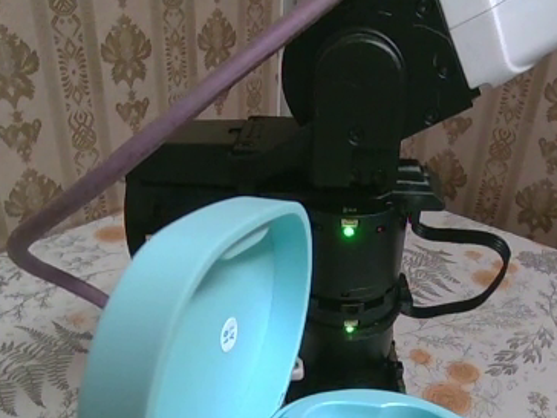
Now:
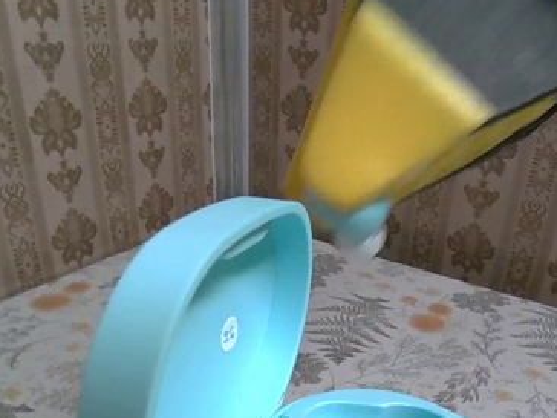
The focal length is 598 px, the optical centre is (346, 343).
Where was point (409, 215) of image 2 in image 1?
[477, 167]
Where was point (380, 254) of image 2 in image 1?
[444, 207]
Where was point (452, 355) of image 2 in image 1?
[515, 315]
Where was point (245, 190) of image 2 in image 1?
hidden
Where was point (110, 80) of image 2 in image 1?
[182, 9]
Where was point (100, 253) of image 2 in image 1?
hidden
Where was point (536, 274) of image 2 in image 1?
out of view
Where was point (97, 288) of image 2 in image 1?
hidden
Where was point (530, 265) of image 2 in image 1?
out of view
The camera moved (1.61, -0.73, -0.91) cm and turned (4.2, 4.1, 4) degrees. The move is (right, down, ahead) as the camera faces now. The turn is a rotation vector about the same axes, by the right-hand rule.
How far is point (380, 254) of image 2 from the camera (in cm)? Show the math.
In image 1: (444, 207)
Lens distortion: small
With the camera's turn undone = (444, 207) rotated by (-4.2, -4.1, -4) degrees = (391, 249)
Disparity in x = 391 - 380 = 11 px
Pixels from centre = 391 - 346 = 45 px
Depth = (focal length · move right - pixels from centre · move ahead) / disparity = (598 · 1.61 - 45 · (-0.91)) / 11 = (962.78 - (-40.95)) / 11 = 1003.73 / 11 = 91.2 cm
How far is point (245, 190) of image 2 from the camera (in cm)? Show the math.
In image 1: hidden, so can't triangulate
Depth by eye ≈ 95.0 cm
